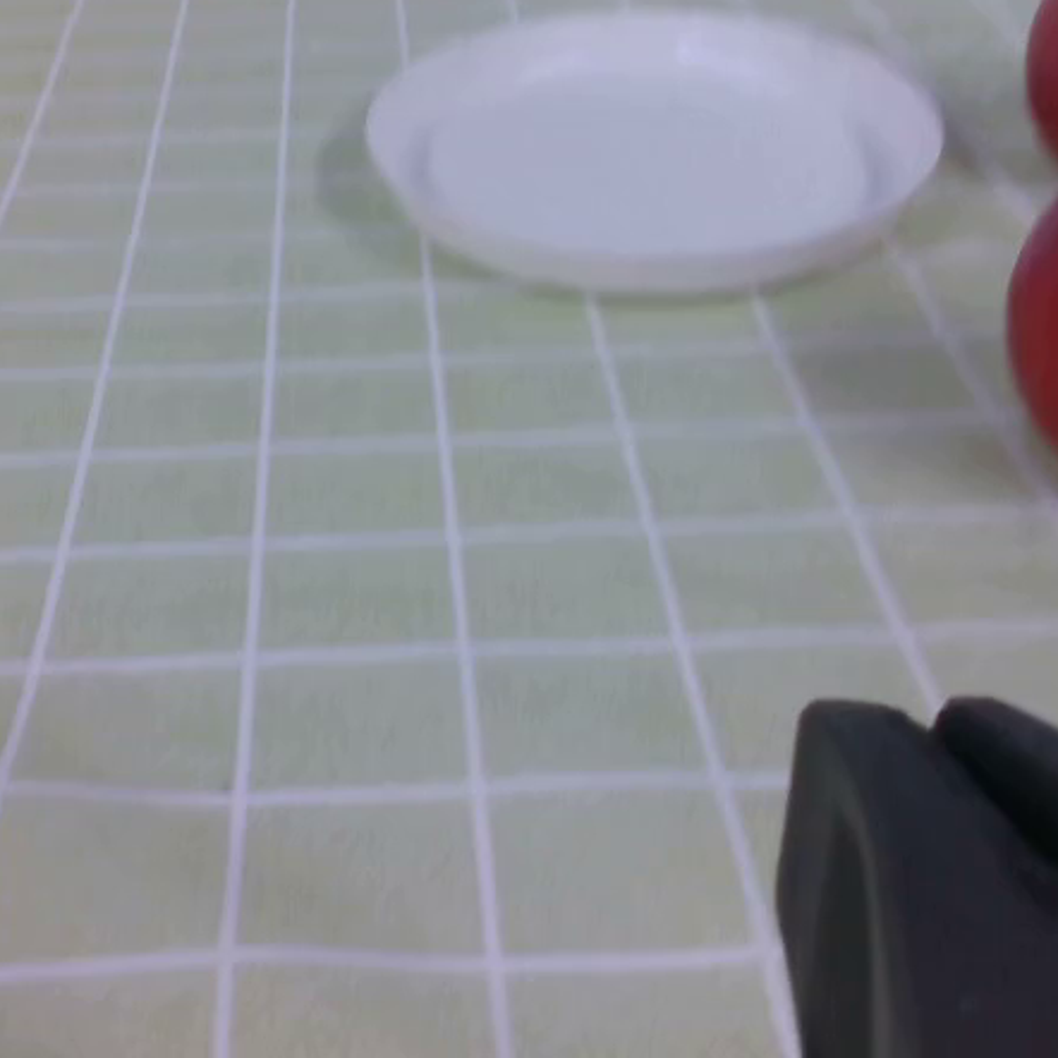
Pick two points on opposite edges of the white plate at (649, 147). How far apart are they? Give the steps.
Real size ≈ 19.8 cm
Opposite edges: (369, 151), (941, 151)
Apparent size = 941 − 369 = 572 px
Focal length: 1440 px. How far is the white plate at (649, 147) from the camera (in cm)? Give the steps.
Distance = focal length × real size / apparent size = 1440 × 19.8 / 572 = 49.8 cm
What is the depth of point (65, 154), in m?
0.601
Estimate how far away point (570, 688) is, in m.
0.336
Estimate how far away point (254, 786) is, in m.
0.321
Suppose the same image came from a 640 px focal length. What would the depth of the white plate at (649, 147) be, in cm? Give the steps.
Distance = focal length × real size / apparent size = 640 × 19.8 / 572 = 22.2 cm
